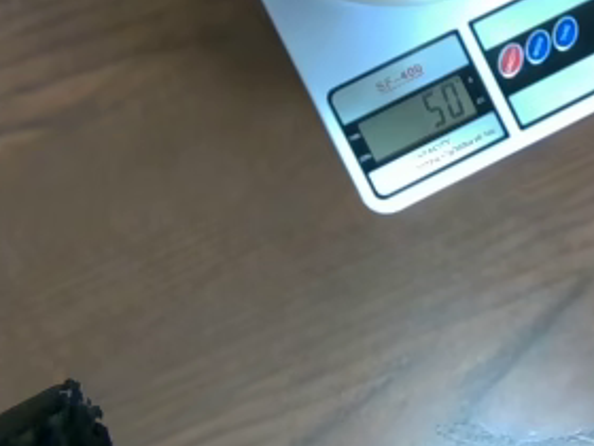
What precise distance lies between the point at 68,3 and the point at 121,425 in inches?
8.05

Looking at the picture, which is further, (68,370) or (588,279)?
(68,370)

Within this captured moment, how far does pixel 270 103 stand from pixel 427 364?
14.5 cm

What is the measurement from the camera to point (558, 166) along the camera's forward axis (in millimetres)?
314

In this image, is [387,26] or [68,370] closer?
[387,26]

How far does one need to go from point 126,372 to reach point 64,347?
31 mm

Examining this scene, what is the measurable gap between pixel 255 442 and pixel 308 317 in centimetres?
6.2

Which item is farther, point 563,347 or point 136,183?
point 136,183

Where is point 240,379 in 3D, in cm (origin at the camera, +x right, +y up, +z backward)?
(-2.4, -7.2, -33.2)

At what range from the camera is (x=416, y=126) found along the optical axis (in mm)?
310

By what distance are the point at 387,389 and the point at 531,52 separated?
0.170 meters

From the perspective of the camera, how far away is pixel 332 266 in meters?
0.328

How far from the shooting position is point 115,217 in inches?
13.62

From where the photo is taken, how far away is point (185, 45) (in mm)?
346

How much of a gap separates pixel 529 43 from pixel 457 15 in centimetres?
3.6

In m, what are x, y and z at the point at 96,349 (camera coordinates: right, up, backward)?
(-0.091, -0.058, -0.343)

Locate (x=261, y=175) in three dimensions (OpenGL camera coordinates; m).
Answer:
(-0.015, 0.023, -0.336)

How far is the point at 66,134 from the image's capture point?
0.352 metres

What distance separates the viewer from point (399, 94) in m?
0.309

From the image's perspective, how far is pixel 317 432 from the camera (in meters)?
0.325

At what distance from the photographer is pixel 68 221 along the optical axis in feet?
1.146
